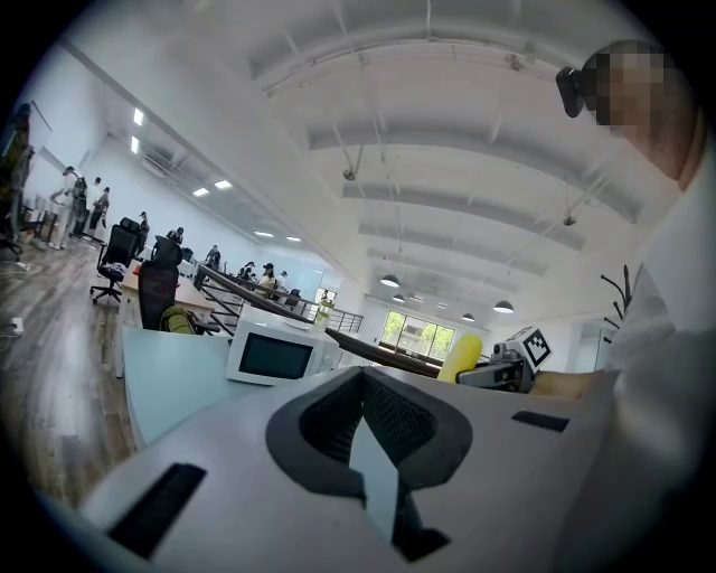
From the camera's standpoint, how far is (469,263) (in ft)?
14.79

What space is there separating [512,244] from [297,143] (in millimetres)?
4983

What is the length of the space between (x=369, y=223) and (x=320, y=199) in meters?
1.95

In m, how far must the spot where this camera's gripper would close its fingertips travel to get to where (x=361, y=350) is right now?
0.86

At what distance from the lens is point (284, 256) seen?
565.1 cm

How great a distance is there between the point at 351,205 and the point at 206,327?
13.438 ft

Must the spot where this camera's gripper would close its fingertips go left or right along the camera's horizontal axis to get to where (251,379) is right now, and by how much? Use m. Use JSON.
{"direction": "left", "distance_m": 0.439}

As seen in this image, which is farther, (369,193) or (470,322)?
(470,322)

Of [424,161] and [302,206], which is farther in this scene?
[302,206]

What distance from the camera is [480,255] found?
388.6 cm

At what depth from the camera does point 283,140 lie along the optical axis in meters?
1.98

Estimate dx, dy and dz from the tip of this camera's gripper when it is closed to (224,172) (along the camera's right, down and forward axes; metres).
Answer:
(-1.617, -1.381, 1.357)

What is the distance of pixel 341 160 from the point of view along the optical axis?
2.69 metres

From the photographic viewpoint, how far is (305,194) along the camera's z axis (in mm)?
2862

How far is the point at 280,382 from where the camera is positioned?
621mm

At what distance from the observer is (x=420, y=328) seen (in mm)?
5831

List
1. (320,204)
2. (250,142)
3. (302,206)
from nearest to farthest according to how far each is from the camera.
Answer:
(250,142) → (302,206) → (320,204)

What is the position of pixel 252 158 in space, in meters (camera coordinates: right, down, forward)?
(-1.421, -1.672, 1.704)

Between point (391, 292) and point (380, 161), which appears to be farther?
point (391, 292)

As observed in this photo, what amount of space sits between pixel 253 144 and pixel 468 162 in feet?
10.21

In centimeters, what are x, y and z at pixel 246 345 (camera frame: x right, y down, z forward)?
(-41.5, 22.6, 53.5)

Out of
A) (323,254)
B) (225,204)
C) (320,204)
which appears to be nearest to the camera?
(320,204)

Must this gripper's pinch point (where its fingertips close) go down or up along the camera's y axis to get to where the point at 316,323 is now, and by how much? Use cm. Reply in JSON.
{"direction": "down", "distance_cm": 15.4}

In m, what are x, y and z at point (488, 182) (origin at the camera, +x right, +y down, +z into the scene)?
(2.180, -1.713, 2.183)

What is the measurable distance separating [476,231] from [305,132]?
4066 millimetres

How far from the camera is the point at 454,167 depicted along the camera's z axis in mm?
2211

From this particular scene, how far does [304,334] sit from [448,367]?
597mm
